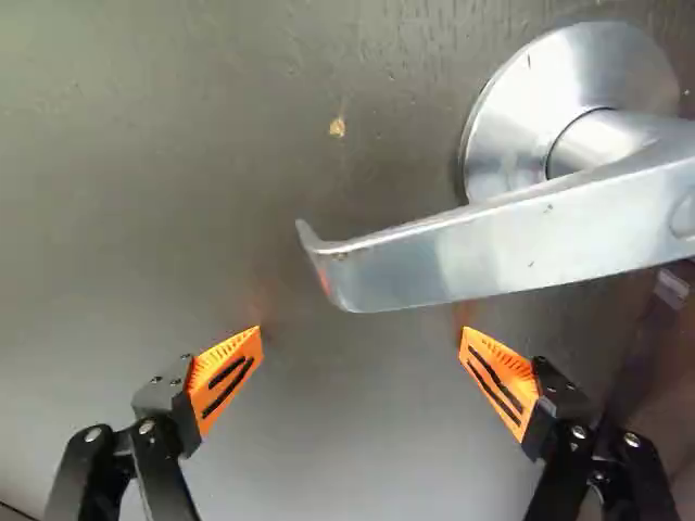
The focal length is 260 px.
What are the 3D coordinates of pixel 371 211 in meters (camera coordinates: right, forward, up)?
(0.011, 0.207, 0.048)

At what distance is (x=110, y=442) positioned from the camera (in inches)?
3.75

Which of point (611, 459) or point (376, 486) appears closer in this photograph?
point (611, 459)

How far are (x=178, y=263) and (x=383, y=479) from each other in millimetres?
331

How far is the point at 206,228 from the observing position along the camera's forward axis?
8.24 inches

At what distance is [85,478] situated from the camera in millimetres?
80

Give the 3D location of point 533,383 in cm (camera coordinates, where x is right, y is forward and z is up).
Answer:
(8.3, 12.1, -5.3)

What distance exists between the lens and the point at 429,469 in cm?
30.6

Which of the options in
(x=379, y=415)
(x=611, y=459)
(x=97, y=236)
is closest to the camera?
(x=611, y=459)

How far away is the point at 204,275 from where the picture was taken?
0.222 m

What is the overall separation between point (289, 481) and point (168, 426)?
0.278 metres

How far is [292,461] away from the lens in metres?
0.296

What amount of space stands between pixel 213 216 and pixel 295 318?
0.110m

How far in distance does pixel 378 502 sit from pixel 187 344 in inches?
11.81

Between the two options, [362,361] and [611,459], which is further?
[362,361]

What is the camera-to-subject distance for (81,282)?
0.220 m

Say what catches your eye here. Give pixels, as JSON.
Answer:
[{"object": "silver-grey handle", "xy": [468, 261]}]

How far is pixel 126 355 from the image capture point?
9.51 inches
